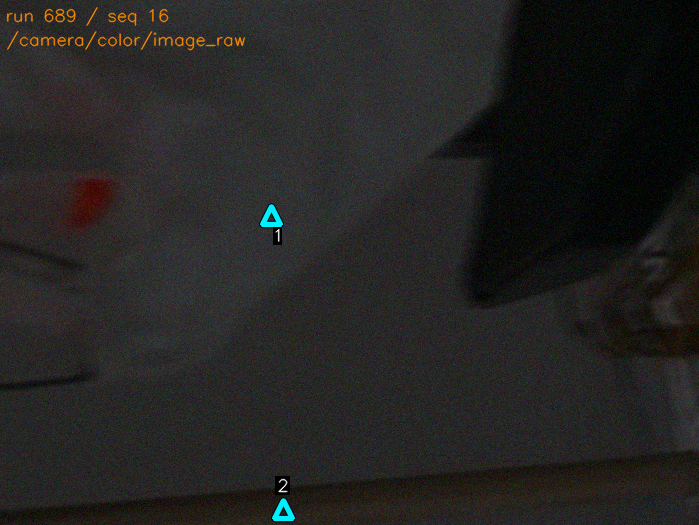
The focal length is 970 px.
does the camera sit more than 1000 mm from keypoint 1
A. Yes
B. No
B
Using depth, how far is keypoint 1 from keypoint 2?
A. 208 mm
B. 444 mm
A
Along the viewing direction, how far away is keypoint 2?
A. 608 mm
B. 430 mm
A
